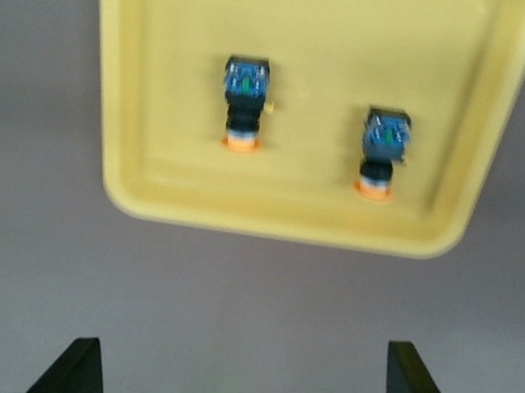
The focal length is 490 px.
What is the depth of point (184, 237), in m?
0.50
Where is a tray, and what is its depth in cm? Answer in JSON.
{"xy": [129, 63], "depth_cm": 40.5}
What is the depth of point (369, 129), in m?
0.41
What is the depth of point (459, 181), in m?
0.44
